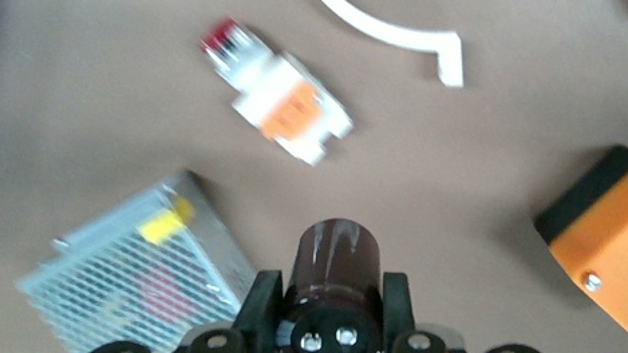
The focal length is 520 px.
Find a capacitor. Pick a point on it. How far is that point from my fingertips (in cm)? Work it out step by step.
Where the fingertips would meet: at (330, 320), depth ≈ 16.4 cm
Capacitor: at (334, 296), depth ≈ 13.7 cm
Forward = object depth − fingertip depth = 13.7 − 16.4 = -2.7 cm
Right of the fingertips ≈ 0.3 cm
Down from the fingertips ≈ -1.7 cm
Straight-line distance = √(forward² + right² + down²) = √((-2.7)² + 0.3² + (-1.7)²) = 3.2 cm
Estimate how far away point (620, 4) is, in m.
0.278
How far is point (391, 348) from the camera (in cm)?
12.2
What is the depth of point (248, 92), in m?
0.262
